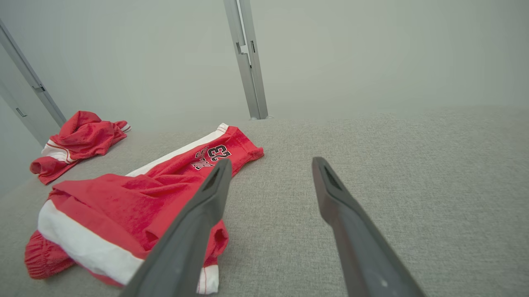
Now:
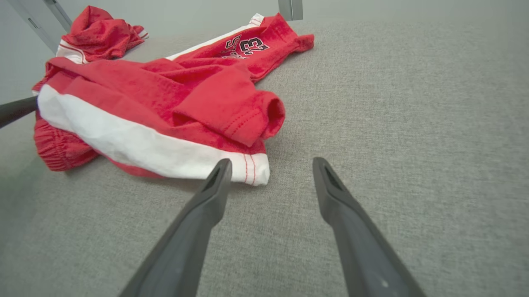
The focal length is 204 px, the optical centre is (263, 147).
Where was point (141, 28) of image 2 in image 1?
[125, 122]
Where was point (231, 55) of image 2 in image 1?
[200, 162]
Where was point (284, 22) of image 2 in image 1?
[242, 134]
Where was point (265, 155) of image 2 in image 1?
[216, 265]
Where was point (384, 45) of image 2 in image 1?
[314, 154]
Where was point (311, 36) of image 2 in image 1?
[261, 149]
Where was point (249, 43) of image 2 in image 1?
[216, 149]
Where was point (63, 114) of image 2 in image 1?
[54, 229]
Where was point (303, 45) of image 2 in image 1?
[256, 155]
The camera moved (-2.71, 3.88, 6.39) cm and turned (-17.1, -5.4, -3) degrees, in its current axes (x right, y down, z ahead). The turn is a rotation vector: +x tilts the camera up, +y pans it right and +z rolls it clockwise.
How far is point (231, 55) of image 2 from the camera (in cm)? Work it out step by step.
In image 1: (200, 162)
Lens distortion: small
Without the rotation = (200, 162) rotated by (17.1, 5.4, 3) degrees = (220, 98)
Disparity in y = 98 - 55 = 43 px
Pixels from centre = 98 - 147 = -49 px
Depth = (focal length * move down - pixels from centre * move ahead) / disparity = (204 * 3.88 - (-49) * 6.39) / 43 = (791.52 - (-313.11)) / 43 = 1104.63 / 43 = 25.7 cm
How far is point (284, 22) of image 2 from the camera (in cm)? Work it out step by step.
In image 1: (242, 134)
Lens distortion: small
Without the rotation = (242, 134) rotated by (17.1, 5.4, 3) degrees = (263, 69)
Disparity in y = 69 - 22 = 47 px
Pixels from centre = 69 - 147 = -78 px
Depth = (focal length * move down - pixels from centre * move ahead) / disparity = (204 * 3.88 - (-78) * 6.39) / 47 = (791.52 - (-498.42)) / 47 = 1289.94 / 47 = 27.4 cm
